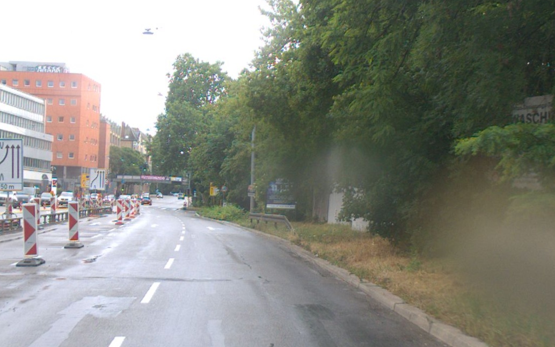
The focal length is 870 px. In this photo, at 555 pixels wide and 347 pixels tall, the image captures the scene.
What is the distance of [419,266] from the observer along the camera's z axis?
53.5 ft

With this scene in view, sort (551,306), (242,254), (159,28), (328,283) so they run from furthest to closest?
(159,28) → (242,254) → (328,283) → (551,306)

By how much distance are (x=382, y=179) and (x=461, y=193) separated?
8.58ft

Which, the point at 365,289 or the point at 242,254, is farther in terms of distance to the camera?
the point at 242,254

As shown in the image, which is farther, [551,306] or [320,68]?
[320,68]

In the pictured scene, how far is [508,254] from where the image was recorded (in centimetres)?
1317

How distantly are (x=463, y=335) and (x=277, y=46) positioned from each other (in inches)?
1369

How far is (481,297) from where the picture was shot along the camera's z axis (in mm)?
10096

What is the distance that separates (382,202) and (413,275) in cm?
446

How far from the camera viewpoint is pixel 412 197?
63.5 ft

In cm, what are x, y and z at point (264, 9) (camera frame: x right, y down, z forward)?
(-63, -765, 4260)

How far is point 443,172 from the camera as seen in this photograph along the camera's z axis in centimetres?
1888

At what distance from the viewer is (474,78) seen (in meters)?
16.2

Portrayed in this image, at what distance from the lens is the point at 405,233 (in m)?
20.1

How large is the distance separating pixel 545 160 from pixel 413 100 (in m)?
6.92

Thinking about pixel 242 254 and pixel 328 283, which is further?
pixel 242 254

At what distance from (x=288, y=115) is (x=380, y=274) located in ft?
44.2

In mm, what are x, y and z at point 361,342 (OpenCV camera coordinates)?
(886, 1700, 9159)

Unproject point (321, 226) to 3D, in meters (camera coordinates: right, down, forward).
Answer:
(1.71, 1.99, 34.00)

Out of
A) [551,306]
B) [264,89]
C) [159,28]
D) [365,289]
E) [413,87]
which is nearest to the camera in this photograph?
[551,306]

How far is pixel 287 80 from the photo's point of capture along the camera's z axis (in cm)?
2879

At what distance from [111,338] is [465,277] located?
6.45m

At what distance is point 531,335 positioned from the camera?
823cm
